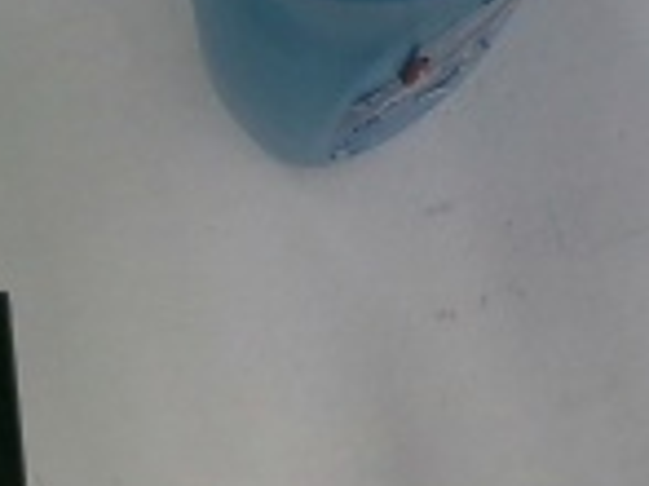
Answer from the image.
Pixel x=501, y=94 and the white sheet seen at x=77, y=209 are 11.3cm apart.
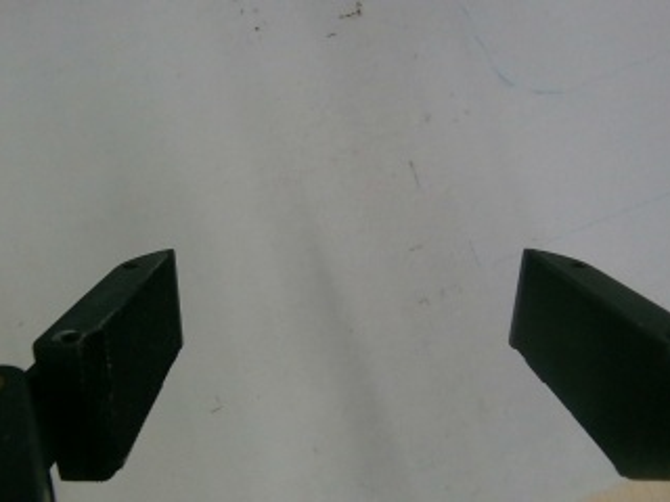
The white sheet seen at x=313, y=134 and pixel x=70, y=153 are 13.0cm apart.
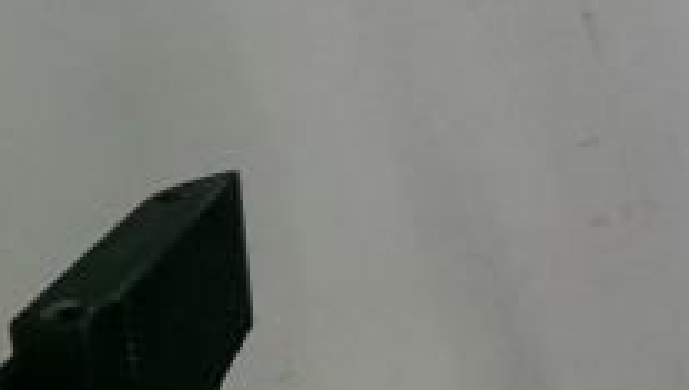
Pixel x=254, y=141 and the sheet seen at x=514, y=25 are 9.8cm apart.
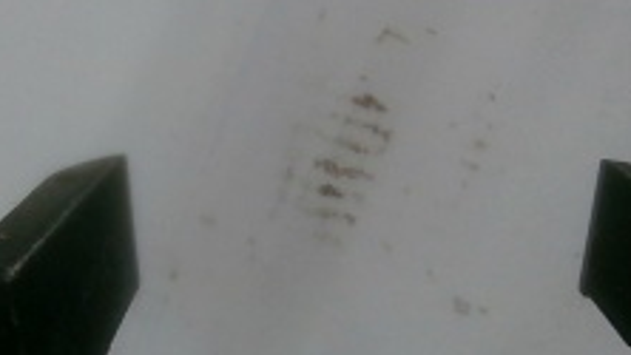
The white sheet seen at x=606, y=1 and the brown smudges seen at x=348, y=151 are 13.5cm apart.
